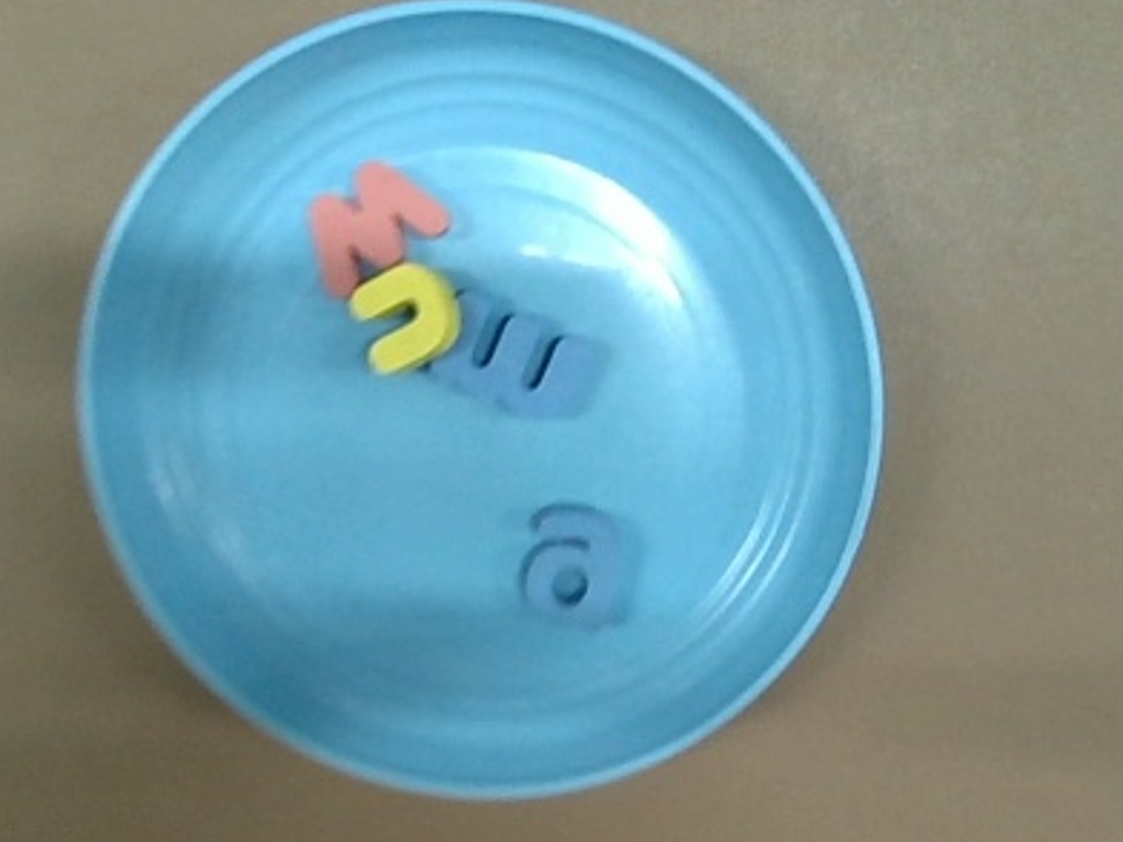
Prompt: What's the depth to the blue plate? [cm]
Response: Roughly 30 centimeters

Prompt: Quick check: width of the blue plate? [cm]
Response: Roughly 20 centimeters

Prompt: How far would I have to move to get from the red letter at column 370, row 221 to the blue plate at column 282, row 525 in a straight line? [cm]
Response: Roughly 8 centimeters

